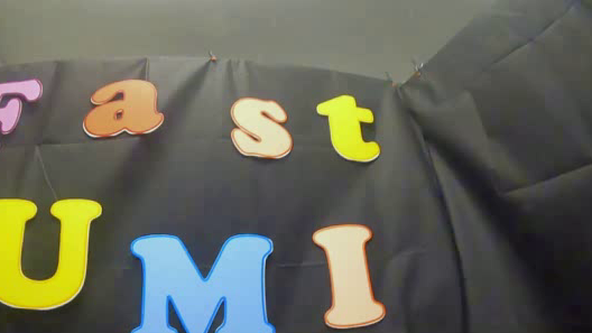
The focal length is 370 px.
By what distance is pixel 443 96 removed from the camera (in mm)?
1149

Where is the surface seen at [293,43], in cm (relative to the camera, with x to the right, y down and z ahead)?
(4.4, -103.7, 258.1)

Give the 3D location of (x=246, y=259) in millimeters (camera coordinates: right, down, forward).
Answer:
(-117, 256, 855)

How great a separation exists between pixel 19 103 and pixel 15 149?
0.21 meters

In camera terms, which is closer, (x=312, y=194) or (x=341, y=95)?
(x=312, y=194)

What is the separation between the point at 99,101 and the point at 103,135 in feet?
0.50

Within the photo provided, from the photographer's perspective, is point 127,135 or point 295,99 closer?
point 127,135

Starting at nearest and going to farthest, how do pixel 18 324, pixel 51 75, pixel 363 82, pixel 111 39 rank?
pixel 18 324 < pixel 51 75 < pixel 363 82 < pixel 111 39

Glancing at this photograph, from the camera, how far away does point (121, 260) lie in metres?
0.77

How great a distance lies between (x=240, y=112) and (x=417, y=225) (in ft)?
2.05

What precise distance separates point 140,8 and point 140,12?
4.4cm

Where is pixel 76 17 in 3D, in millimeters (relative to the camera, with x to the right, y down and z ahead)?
(-1349, -1314, 2070)

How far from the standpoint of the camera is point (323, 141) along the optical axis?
1121 mm

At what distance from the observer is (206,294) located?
78.4cm

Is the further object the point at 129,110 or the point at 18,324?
the point at 129,110

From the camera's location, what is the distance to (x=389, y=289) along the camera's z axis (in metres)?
0.90

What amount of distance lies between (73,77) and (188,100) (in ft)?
1.32

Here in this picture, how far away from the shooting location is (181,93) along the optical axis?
3.535 ft

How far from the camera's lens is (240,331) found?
0.76 m

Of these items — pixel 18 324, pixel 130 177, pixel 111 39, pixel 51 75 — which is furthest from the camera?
pixel 111 39

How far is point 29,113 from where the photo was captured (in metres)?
0.91

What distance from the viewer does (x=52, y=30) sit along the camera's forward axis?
2099 millimetres

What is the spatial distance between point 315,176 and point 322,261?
27.2 centimetres
